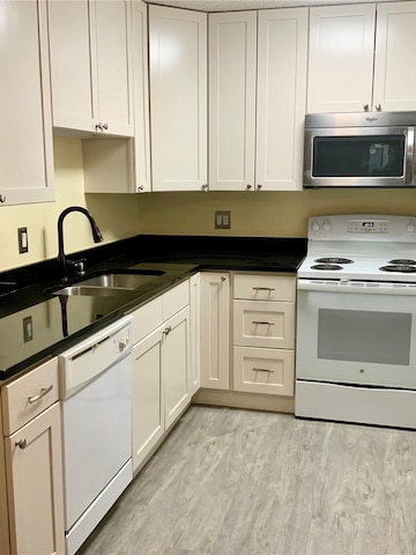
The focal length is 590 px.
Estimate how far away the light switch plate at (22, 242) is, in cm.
272.4
